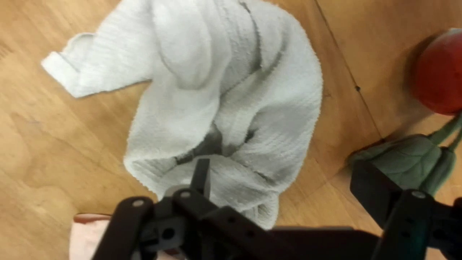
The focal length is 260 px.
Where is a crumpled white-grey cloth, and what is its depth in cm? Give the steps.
Pixel: (231, 108)
Opposite edges: (47, 55), (314, 128)
Span in pixels = √((314 − 47)² + (128 − 55)²) = 277 px
Real span ≈ 21.4 cm
Distance from the camera = focal length × real span / span in pixels = 260 × 21.4 / 277 = 20.1 cm
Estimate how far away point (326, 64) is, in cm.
25.6
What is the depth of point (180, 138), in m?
0.184
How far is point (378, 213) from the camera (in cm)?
13.2
